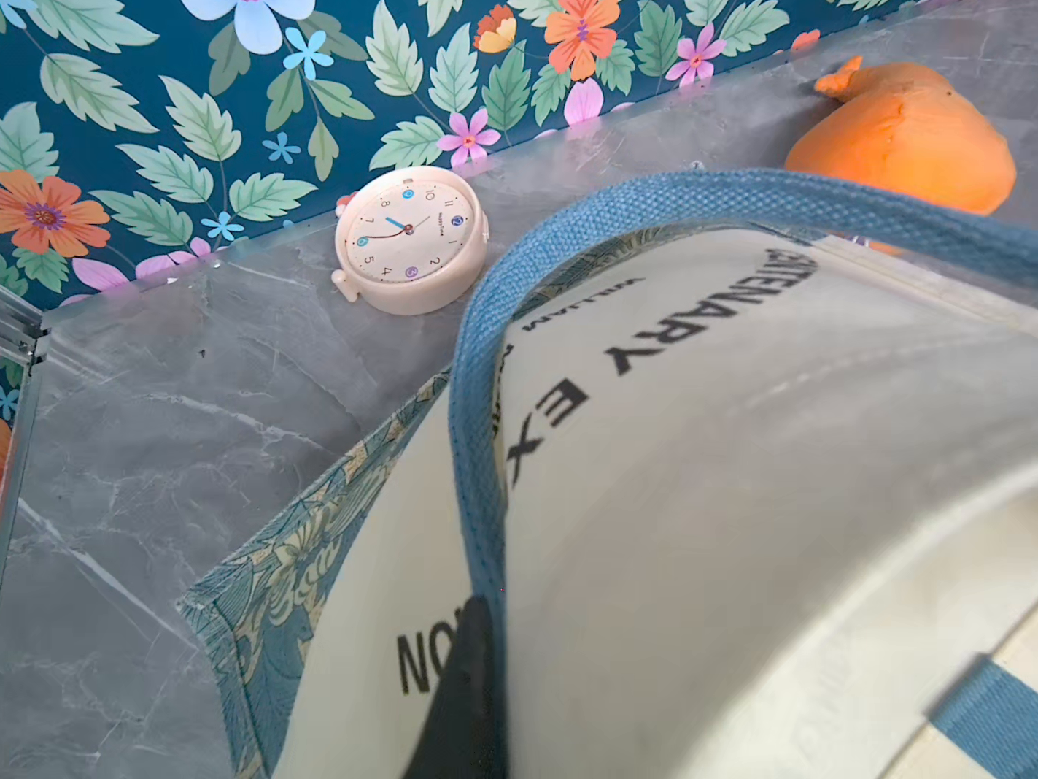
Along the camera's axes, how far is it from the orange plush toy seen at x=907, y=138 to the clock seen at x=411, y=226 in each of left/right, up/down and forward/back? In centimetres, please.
left 33.8cm, down 2.9cm, forward 10.7cm
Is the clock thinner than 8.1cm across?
no
